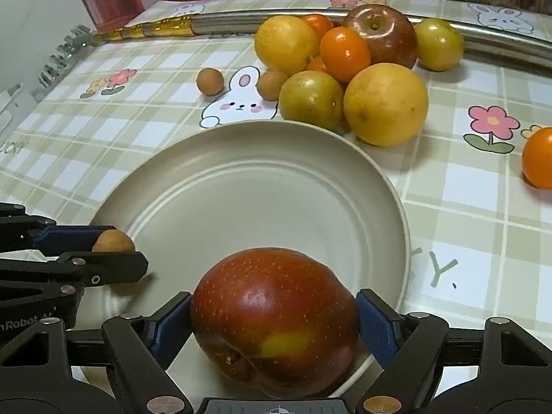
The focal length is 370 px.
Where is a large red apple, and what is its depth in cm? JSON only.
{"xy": [273, 317], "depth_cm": 10.8}
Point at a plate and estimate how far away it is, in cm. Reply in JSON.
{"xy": [224, 190], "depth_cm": 24.4}
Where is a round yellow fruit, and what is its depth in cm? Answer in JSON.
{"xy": [312, 97], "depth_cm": 23.6}
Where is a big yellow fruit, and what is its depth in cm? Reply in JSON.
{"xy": [386, 101], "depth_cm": 20.8}
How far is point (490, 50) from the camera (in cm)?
27.1
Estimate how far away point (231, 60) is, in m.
0.37
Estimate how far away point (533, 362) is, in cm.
6.4
